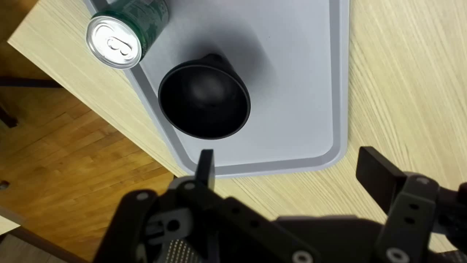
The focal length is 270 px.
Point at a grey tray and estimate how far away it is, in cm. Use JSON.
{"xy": [281, 39], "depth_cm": 34.6}
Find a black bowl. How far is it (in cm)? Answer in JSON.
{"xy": [205, 103], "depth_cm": 40.3}
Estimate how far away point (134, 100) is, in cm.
43.8
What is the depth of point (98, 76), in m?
0.414
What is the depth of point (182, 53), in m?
0.372
